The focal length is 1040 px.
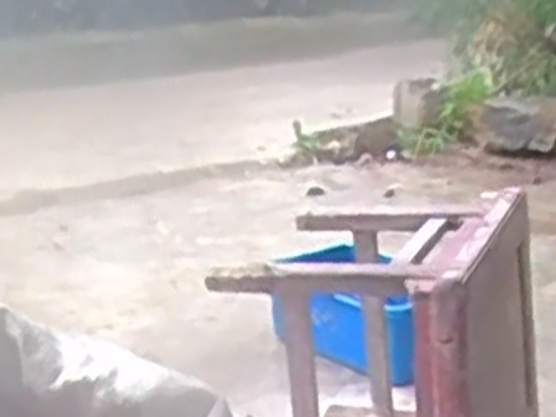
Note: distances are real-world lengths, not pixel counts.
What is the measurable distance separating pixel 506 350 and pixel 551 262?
2.637 feet

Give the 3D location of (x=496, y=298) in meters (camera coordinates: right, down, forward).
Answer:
(0.291, 0.120, 1.382)

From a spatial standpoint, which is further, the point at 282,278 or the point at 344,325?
the point at 344,325

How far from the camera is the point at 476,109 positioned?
2.704 metres

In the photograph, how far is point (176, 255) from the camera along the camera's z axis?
8.071 feet

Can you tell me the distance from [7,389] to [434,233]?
2.910 feet

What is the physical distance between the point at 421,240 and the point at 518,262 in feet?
0.490

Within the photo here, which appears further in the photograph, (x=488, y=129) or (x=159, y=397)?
(x=488, y=129)

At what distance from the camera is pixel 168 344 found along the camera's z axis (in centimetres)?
199.4

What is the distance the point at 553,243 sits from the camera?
2241 millimetres

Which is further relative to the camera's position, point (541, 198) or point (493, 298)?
point (541, 198)

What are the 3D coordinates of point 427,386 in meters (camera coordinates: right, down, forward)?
(0.169, 0.201, 1.168)

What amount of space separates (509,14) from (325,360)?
3.394 feet

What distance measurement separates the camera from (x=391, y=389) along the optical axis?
1.577m

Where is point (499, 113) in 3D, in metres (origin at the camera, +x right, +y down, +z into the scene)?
(0.564, -0.242, 2.666)

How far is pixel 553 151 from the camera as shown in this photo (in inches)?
100.24

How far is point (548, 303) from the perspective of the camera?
2.026 m

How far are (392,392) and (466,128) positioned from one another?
1.267m

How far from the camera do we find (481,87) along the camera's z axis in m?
2.728

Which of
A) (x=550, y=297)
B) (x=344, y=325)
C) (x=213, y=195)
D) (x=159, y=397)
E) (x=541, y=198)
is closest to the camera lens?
(x=159, y=397)

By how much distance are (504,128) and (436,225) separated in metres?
1.351

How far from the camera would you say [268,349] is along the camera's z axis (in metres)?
1.809

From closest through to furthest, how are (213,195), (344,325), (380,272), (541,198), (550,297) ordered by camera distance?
(380,272) → (344,325) → (550,297) → (541,198) → (213,195)
